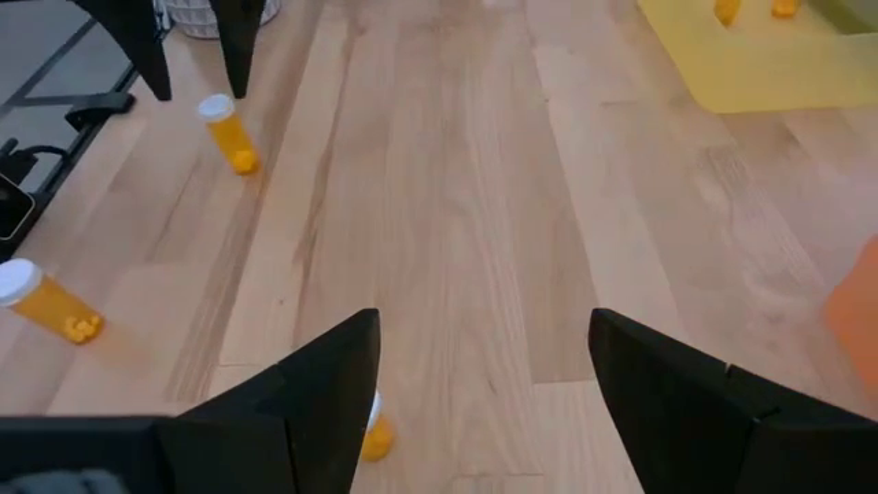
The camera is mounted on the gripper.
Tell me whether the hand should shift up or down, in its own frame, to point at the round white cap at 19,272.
down
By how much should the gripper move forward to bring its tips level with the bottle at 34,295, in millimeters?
121
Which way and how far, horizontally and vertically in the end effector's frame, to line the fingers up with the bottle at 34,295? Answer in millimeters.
left 234, down 53
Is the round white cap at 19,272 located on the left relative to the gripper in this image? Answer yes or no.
Yes.
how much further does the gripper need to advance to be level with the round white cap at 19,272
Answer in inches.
5
